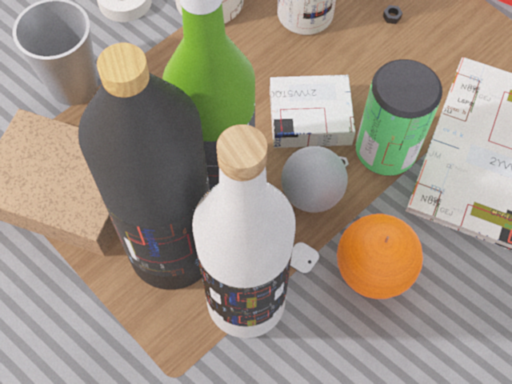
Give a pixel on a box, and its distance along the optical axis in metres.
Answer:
(311, 111), 0.757 metres

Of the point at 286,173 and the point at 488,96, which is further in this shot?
the point at 488,96

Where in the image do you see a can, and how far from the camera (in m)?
(398,116), 0.650 m

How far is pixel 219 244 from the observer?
0.500 m

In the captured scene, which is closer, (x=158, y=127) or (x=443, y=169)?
(x=158, y=127)

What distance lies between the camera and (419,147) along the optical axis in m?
0.721

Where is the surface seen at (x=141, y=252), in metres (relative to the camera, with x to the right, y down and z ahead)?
(-0.099, 0.052, 0.615)

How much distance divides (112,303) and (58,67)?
0.241 m

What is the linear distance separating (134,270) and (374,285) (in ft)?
0.775

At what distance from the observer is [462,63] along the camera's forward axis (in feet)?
2.644

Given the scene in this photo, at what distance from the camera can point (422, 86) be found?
659mm

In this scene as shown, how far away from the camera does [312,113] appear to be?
0.756 m

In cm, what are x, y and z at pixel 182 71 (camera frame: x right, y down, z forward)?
(-5.7, -9.3, 54.9)

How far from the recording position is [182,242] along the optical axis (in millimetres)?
602

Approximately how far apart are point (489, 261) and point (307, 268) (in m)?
0.183

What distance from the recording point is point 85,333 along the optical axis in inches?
26.81

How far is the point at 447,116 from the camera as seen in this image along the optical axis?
0.775m

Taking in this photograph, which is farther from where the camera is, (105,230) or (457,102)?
(457,102)

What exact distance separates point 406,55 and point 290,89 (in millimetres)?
155
